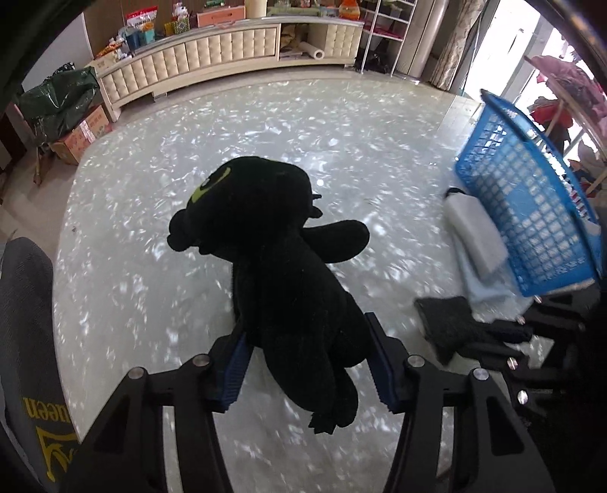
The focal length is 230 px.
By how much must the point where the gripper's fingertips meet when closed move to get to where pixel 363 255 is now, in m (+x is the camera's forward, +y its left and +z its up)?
(0.070, -0.050, 0.034)

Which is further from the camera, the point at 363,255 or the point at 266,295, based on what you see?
the point at 363,255

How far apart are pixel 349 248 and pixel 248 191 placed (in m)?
0.07

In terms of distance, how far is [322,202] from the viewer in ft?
0.72

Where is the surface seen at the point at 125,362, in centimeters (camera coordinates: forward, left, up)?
(13.7, 15.3, -9.2)

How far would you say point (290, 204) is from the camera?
10.6 cm

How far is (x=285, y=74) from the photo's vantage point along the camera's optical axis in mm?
1122

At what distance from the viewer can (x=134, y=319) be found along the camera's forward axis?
0.504ft

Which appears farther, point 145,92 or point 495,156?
point 145,92

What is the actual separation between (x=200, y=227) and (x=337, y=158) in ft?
0.64

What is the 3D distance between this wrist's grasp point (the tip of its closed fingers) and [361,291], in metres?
0.07

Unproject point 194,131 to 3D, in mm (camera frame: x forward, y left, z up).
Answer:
(250, 147, 162)

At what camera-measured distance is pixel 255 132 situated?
25.4 cm

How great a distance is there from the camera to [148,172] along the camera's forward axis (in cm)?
21.6

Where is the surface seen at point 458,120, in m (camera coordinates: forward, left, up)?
(0.357, -0.327, 0.289)

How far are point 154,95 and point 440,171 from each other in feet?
4.94

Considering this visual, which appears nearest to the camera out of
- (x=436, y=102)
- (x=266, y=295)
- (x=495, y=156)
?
(x=266, y=295)

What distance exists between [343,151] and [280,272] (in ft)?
0.69

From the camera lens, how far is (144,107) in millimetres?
923

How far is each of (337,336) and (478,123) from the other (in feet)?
0.95

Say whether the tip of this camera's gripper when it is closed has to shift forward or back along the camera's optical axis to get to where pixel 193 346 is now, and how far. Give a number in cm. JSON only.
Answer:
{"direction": "forward", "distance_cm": 2.4}

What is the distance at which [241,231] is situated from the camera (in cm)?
10.0

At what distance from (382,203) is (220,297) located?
0.584 feet

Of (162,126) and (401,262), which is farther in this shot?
(162,126)

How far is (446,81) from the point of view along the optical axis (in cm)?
129.2

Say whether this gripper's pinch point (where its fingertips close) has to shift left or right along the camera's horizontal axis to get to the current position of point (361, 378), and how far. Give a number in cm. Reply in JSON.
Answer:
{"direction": "right", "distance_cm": 4.3}

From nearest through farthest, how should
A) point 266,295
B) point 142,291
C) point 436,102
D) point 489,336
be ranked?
point 266,295
point 489,336
point 142,291
point 436,102
